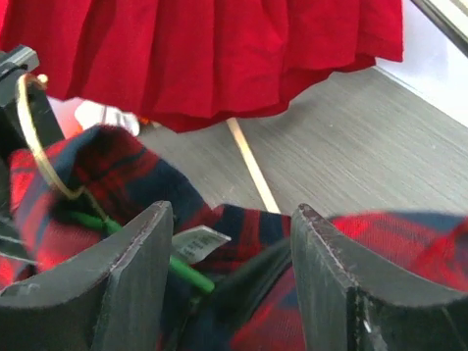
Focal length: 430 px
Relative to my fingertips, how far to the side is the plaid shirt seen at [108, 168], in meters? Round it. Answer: 0.05 left
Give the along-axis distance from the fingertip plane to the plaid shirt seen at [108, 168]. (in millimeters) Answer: 24
